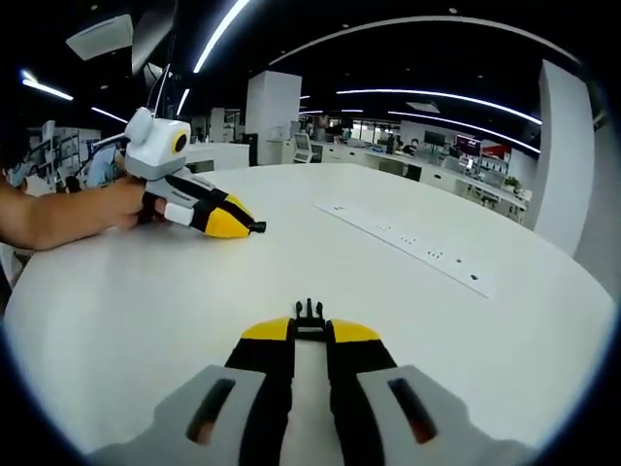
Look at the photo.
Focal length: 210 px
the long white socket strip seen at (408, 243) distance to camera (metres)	0.24
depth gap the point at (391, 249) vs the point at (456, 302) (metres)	0.08
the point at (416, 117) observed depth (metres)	4.17
